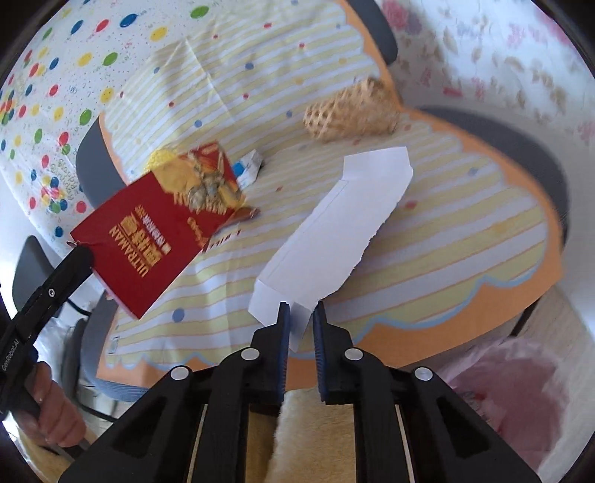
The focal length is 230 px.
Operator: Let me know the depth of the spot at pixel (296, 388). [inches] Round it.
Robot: ~5 inches
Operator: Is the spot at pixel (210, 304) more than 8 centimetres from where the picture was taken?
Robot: yes
